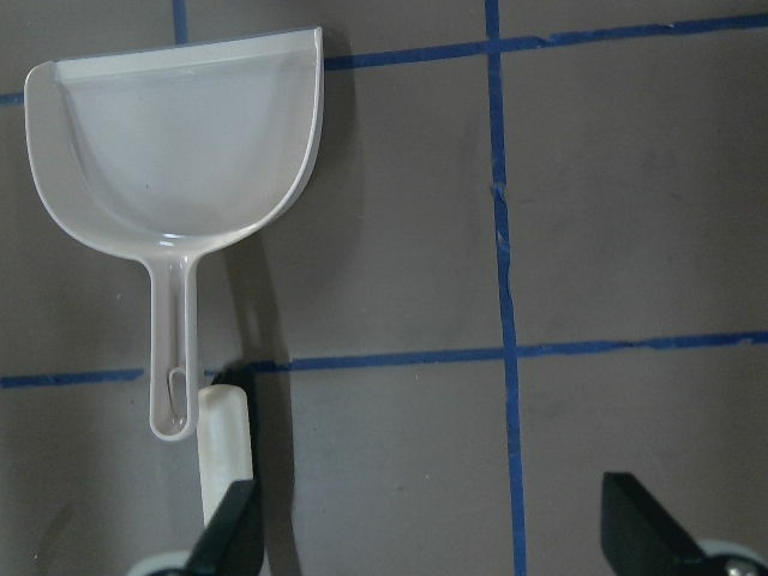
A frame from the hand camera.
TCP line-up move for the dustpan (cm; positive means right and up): [-19.2, 13.4]
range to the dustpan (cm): 45.4
